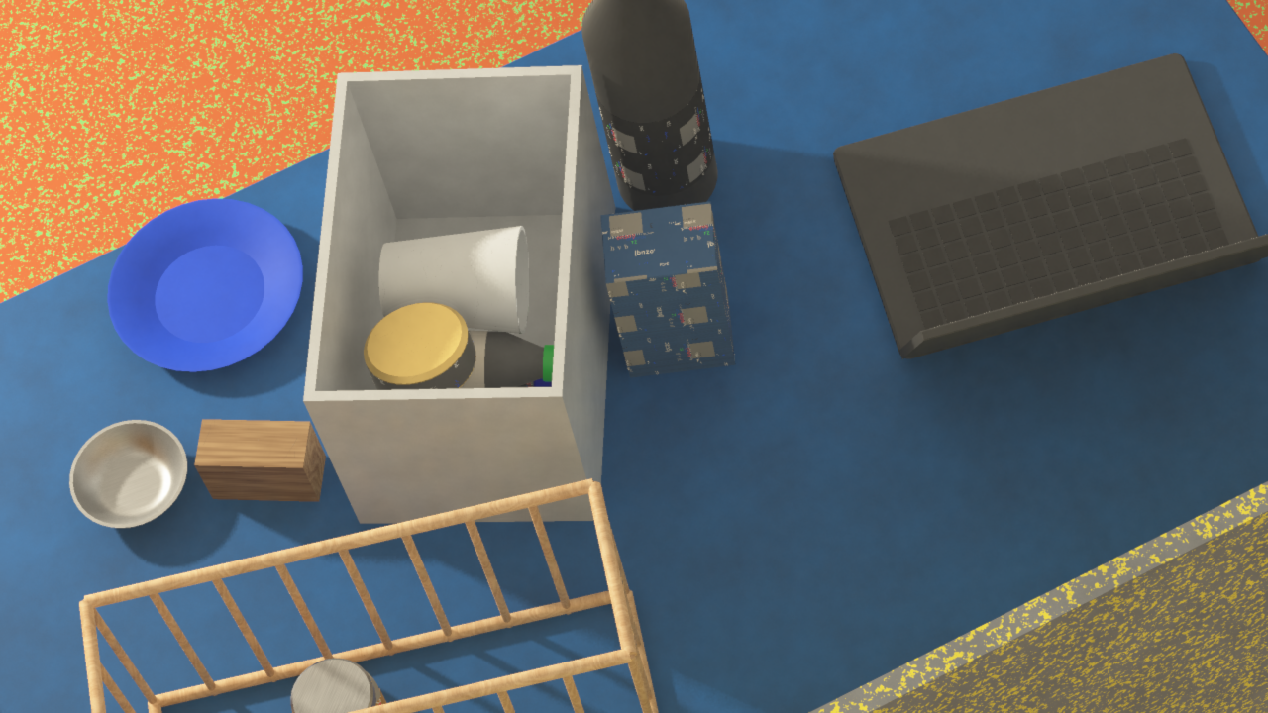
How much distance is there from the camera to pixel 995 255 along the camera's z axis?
8.391 feet

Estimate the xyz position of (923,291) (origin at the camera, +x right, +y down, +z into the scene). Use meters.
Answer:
(0.242, -0.054, 2.549)

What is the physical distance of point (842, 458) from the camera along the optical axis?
249.8cm

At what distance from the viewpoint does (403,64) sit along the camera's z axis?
381.6cm

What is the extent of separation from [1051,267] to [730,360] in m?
0.28

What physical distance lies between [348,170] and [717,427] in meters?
0.37

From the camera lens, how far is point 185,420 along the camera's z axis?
2.59 m

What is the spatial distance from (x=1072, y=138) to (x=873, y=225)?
188 mm

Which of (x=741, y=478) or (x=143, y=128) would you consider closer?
(x=741, y=478)

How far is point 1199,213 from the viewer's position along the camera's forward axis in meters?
2.55

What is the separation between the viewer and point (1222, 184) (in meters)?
2.56

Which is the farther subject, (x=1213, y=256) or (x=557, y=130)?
(x=557, y=130)

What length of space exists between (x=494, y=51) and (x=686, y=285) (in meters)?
1.43

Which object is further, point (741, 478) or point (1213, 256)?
point (741, 478)

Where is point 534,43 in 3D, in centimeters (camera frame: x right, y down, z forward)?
(-12.4, -39.2, 380.8)

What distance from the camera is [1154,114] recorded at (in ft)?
8.55

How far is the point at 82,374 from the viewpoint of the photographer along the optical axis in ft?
8.60
